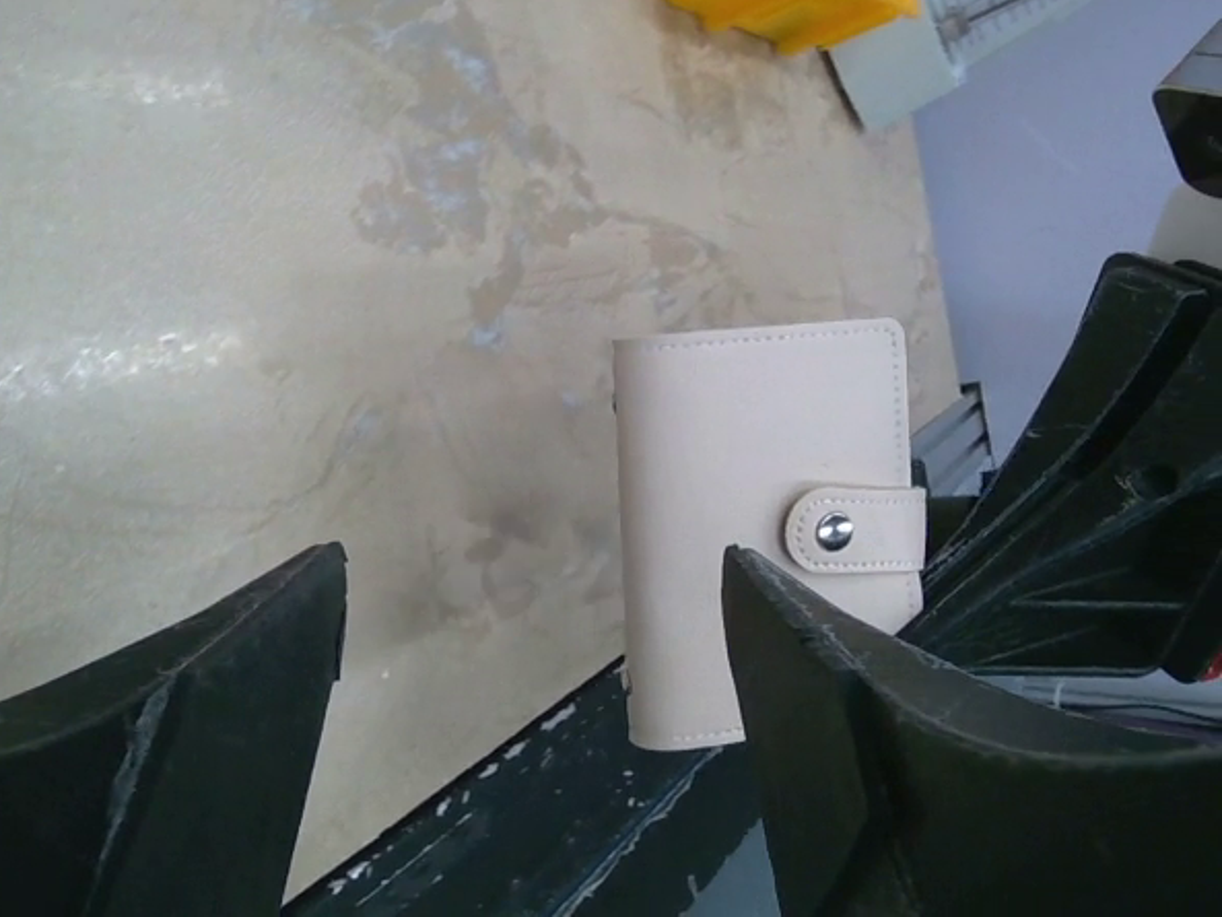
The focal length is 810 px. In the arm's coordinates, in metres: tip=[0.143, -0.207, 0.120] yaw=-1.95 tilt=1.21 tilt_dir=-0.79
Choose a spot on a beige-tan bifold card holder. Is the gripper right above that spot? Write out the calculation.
Beige-tan bifold card holder: at (761, 437)
Where the gripper would land: (256, 566)
Gap right in the image ≈ 0.066 m
Gap up in the image ≈ 0.031 m
Image right, in the arm's axes = (cos(yaw), sin(yaw)) = (cos(-1.95), sin(-1.95)) = (-0.370, -0.929)
Image up, in the arm's axes = (-sin(yaw), cos(yaw)) = (0.929, -0.370)
Move = gap right * image right + gap up * image up = 0.066 * (-0.370, -0.929) + 0.031 * (0.929, -0.370) = (0.004, -0.073) m
New position = tip + move = (0.143, -0.207) + (0.004, -0.073) = (0.147, -0.280) m
Length of the move = sqrt(0.004^2 + (-0.073)^2) = 0.073 m
Lined up (within 0.02 m)? 0.073 >= 0.02, so no
